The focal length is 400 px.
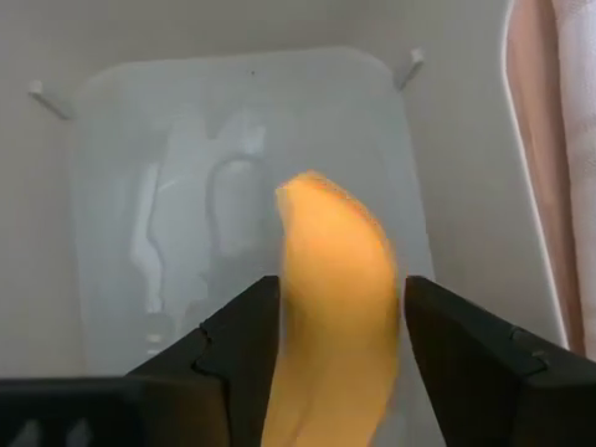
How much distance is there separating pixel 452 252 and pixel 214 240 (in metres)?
0.082

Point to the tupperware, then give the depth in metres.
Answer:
(220, 162), 0.143 metres

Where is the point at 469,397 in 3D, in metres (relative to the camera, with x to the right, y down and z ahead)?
(0.032, 0.032, 0.072)

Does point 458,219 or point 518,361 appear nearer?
point 518,361

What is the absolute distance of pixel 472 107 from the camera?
0.116m

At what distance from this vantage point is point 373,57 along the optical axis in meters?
0.151

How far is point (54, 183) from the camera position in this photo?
133mm

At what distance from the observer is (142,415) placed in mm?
36

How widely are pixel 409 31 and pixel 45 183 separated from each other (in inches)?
5.00

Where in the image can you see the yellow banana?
(332, 248)

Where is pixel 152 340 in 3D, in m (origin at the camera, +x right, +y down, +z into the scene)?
(-0.049, 0.039, 0.134)

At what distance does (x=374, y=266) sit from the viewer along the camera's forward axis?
9.3cm

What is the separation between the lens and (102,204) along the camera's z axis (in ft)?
0.457

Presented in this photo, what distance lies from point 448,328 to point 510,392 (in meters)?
0.020

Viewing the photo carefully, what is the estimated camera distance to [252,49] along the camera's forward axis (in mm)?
146

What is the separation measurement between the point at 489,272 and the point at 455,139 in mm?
43

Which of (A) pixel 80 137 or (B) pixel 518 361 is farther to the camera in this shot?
(A) pixel 80 137

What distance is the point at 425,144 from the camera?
0.142 meters

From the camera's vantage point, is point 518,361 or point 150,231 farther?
point 150,231
